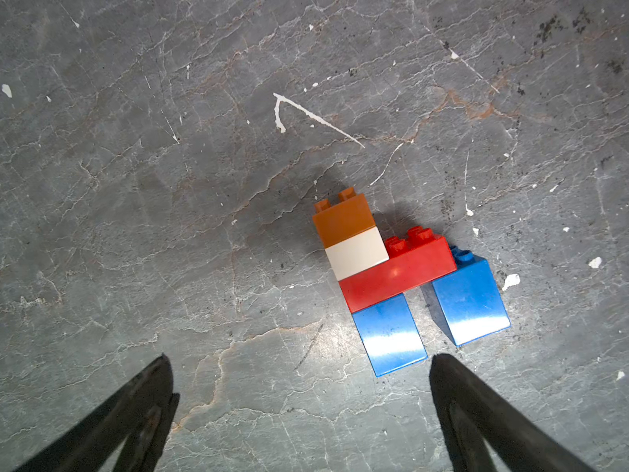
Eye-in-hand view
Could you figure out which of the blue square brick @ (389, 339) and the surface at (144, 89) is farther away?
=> The surface at (144, 89).
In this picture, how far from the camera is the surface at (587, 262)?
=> 17.4 centimeters.
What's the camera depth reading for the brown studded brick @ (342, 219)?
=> 14.8 centimeters.
